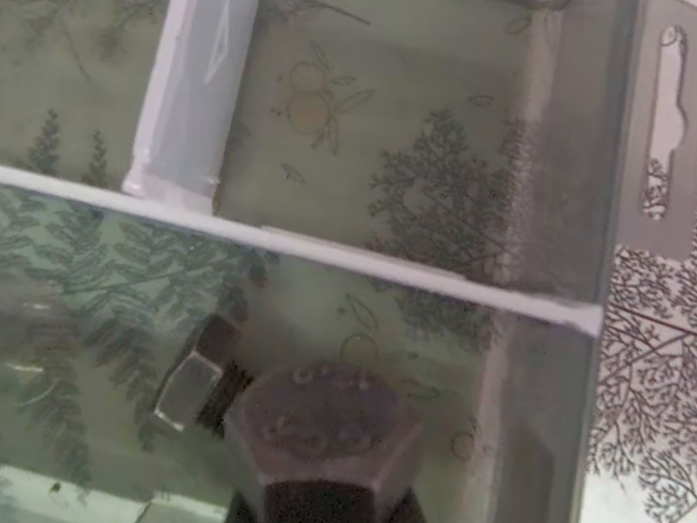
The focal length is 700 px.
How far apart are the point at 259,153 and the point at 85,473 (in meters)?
0.076

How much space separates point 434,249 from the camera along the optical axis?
0.532ft

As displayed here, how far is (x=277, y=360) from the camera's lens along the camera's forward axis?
0.536ft

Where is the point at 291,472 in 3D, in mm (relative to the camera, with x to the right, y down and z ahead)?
(-6, 21, 83)

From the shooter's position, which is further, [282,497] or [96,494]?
[96,494]

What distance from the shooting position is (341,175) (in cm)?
16.2

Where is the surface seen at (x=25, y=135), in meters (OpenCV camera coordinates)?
(-0.078, -0.029, 0.164)

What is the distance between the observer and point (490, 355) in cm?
16.2

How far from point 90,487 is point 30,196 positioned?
0.205ft

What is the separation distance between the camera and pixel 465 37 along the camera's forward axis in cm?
16.1

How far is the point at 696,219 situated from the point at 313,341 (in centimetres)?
9.0

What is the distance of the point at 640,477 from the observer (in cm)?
16.4

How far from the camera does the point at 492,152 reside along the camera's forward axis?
16.2cm

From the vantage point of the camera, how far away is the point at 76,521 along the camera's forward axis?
16.5cm

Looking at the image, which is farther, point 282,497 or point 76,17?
point 76,17

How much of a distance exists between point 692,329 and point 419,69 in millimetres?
81

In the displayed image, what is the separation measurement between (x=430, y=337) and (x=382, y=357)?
0.011m

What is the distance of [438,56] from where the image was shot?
0.528 ft

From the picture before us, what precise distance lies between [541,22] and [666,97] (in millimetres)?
33

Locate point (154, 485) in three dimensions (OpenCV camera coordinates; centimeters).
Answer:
(-4.3, 4.4, 16.5)
